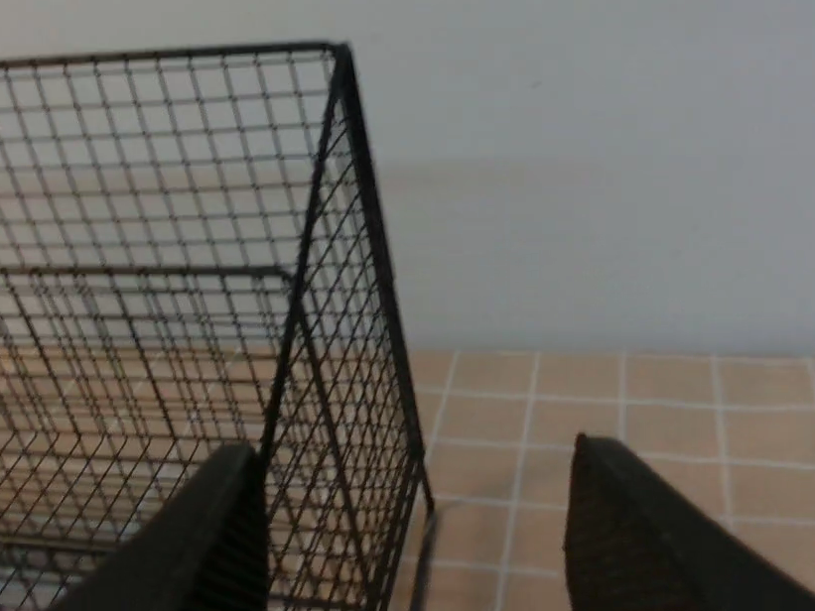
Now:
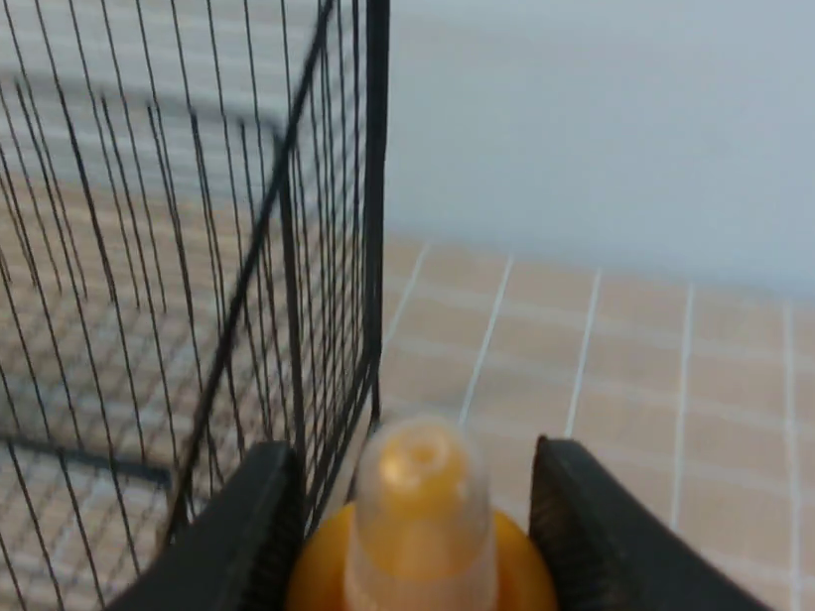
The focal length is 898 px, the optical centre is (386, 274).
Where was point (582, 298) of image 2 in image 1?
[612, 376]
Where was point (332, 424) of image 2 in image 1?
[385, 515]
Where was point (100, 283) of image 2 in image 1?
[159, 422]
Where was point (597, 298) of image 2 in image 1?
[627, 374]
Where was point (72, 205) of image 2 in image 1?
[130, 357]
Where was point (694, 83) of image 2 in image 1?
[678, 163]
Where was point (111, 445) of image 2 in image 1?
hidden
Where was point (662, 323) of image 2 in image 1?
[693, 390]
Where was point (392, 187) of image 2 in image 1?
[420, 299]
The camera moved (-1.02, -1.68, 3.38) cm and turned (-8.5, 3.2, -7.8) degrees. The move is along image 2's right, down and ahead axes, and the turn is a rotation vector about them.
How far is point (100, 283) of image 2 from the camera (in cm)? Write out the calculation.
Match in image 1: (159, 422)
Lens distortion: small
With the camera's turn undone = (159, 422) rotated by (8.5, -3.2, 7.8) degrees = (99, 254)
Parallax in y = 254 - 283 = -29 px
Pixels from centre = 254 - 274 = -20 px
Depth = (focal length * move down - pixels from centre * move ahead) / parallax = (898 * (-1.68) - (-20) * 3.38) / (-29) = (-1508.64 - (-67.6)) / (-29) = -1441.04 / (-29) = 49.7 cm
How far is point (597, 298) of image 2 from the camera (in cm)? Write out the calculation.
Match in image 1: (627, 374)
Lens distortion: small
With the camera's turn undone = (627, 374) rotated by (8.5, -3.2, 7.8) degrees = (566, 268)
Parallax in x = 566 - 597 = -31 px
Pixels from centre = 566 - 386 = 180 px
Depth = (focal length * move right - pixels from centre * move ahead) / parallax = (898 * (-1.02) - 180 * 3.38) / (-31) = (-915.96 - 608.4) / (-31) = -1524.36 / (-31) = 49.2 cm
